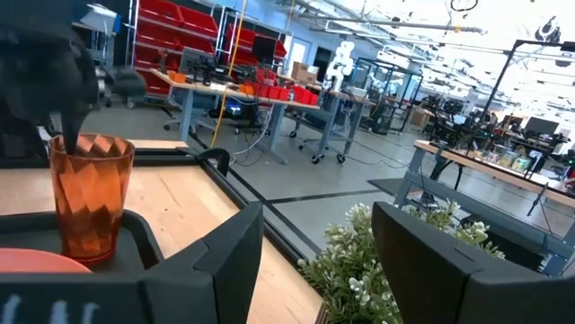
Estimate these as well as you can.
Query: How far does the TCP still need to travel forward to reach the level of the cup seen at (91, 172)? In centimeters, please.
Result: 21.4
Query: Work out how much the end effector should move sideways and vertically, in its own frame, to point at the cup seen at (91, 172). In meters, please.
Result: 0.241 to the left / 0.072 down
